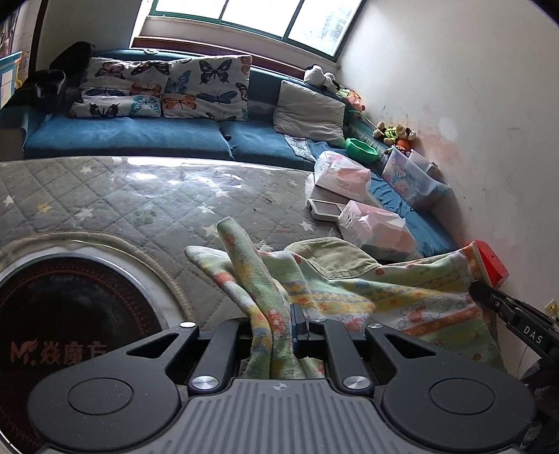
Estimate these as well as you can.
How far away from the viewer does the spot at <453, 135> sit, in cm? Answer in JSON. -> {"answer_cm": 142.3}
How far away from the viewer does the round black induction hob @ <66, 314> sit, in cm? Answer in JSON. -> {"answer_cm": 18.2}
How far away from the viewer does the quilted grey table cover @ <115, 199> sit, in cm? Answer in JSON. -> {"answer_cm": 30.6}
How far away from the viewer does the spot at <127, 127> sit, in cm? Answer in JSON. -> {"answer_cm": 106.4}
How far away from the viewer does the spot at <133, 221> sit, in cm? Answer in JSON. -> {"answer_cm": 29.2}
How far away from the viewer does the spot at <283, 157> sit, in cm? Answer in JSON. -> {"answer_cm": 140.5}
